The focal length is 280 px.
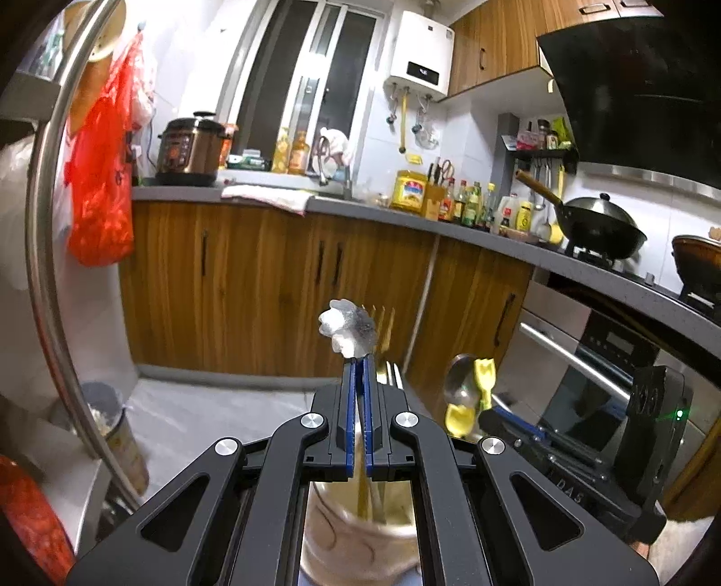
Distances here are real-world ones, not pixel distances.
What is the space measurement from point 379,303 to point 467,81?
123.4cm

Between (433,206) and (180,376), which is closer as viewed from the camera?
(180,376)

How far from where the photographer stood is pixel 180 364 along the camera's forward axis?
922 millimetres

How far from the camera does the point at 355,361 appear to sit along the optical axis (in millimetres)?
118

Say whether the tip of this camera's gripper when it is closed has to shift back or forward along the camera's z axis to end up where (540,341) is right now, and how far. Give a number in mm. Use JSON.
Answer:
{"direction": "forward", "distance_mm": 391}

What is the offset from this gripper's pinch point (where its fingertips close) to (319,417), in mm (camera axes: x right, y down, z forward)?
(-13, 3, -49)

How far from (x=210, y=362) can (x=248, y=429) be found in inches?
11.97

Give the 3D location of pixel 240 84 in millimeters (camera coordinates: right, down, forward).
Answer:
(-690, -1225, 1126)

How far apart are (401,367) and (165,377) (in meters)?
1.05

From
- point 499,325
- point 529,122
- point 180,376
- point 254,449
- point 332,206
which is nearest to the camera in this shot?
point 254,449

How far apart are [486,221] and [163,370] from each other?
159.9 centimetres

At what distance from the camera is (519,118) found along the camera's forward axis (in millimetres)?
1134

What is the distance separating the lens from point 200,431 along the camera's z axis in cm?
78.1

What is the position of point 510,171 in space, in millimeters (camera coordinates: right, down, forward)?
(820, -693, 1251)

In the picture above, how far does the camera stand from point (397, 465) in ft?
0.22

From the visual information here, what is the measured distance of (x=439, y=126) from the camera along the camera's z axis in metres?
1.38

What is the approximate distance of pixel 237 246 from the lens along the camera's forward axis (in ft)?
2.75

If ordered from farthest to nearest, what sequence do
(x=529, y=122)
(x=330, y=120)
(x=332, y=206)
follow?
(x=330, y=120) > (x=529, y=122) > (x=332, y=206)

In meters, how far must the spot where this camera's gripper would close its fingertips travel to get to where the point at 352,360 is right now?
0.01

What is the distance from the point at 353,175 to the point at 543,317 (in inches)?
46.89

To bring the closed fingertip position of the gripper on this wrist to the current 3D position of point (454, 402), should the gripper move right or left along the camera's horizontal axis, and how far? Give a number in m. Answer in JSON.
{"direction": "right", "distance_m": 0.077}

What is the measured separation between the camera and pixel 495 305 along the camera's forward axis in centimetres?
72.4

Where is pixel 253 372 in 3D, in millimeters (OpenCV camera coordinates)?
(-430, 299, 1028)

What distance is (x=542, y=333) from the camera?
55.9cm

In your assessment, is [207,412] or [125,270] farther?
[207,412]

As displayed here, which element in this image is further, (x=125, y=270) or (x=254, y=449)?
(x=125, y=270)

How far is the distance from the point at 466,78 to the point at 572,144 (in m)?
0.65
